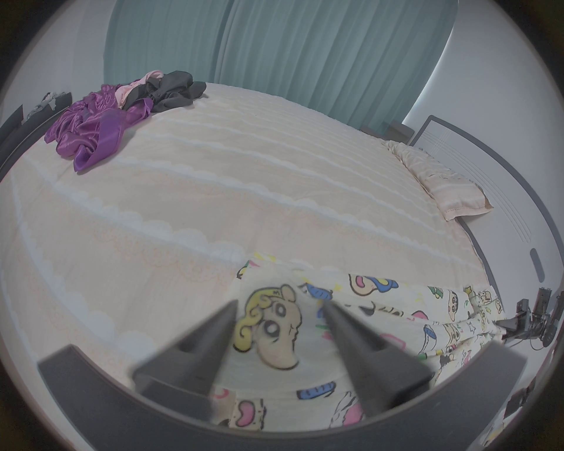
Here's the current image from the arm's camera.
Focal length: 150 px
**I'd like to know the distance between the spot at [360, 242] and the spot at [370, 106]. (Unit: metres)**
1.614 metres.

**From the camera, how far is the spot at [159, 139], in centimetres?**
17.1 centimetres.

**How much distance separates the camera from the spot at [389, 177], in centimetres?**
36.8 centimetres.

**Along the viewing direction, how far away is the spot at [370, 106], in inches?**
41.4 inches.

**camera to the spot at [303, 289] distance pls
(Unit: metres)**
0.101 metres.

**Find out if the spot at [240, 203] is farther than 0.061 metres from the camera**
Yes.

